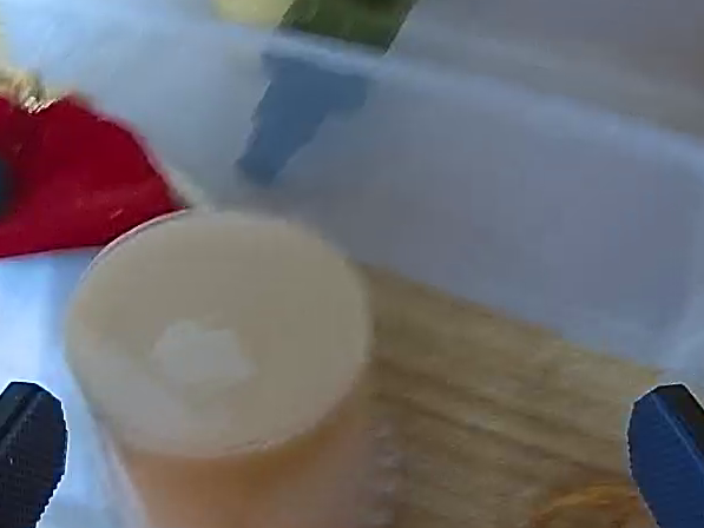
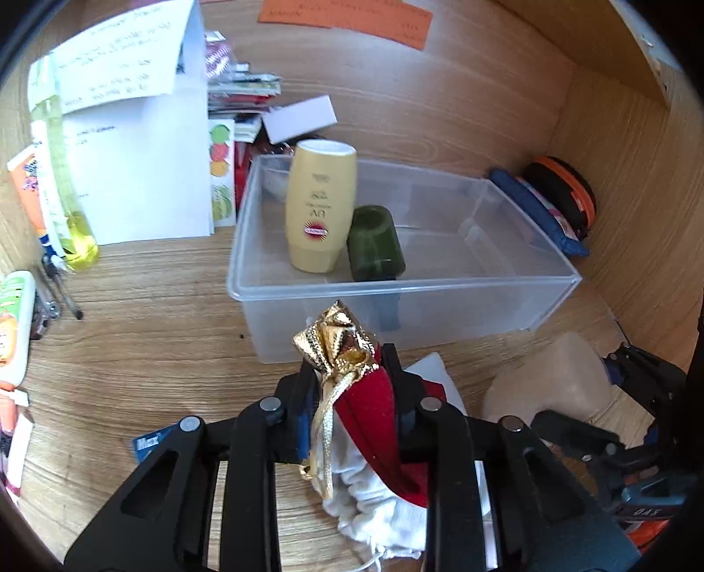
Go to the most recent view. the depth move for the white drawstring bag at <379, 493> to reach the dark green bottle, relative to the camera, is farther
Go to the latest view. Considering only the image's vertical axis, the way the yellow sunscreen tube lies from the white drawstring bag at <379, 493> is up.
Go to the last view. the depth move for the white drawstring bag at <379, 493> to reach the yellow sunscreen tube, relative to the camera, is farther
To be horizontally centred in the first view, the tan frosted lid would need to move right.
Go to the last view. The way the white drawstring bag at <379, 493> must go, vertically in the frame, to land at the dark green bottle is up.
